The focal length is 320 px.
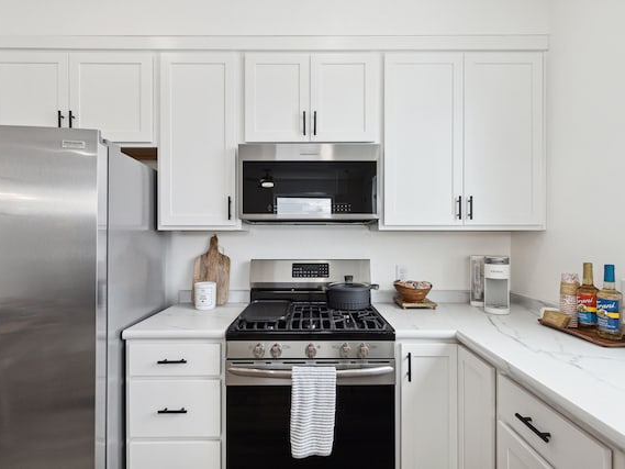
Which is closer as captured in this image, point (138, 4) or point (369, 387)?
point (369, 387)

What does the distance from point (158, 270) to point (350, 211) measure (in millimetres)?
1231

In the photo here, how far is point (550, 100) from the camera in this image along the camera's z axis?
6.04 ft

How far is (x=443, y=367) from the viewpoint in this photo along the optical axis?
1541 millimetres

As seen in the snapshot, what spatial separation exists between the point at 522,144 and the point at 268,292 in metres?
1.75

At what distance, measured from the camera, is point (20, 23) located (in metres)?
1.93

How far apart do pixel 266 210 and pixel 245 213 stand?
0.12m

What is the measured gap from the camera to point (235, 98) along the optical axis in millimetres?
1854

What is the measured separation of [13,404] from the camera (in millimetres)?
1307

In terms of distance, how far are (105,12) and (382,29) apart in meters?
1.67

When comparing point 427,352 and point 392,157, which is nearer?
point 427,352

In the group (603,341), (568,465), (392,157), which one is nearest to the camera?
(568,465)

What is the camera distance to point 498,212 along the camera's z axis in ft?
6.17

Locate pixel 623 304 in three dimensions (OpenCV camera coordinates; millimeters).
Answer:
(1347, 305, 1422)

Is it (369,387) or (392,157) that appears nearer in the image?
(369,387)

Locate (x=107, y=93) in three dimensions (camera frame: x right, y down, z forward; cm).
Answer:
(-117, -80, 183)

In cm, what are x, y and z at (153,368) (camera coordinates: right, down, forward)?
(-75, 63, 152)

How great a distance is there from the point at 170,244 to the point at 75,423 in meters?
1.09

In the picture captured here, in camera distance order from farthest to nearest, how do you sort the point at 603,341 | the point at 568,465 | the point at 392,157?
the point at 392,157 → the point at 603,341 → the point at 568,465

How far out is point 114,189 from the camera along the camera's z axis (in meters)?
1.48

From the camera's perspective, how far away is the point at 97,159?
136 cm

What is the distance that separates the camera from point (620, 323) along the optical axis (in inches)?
52.7

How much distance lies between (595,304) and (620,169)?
0.59 m
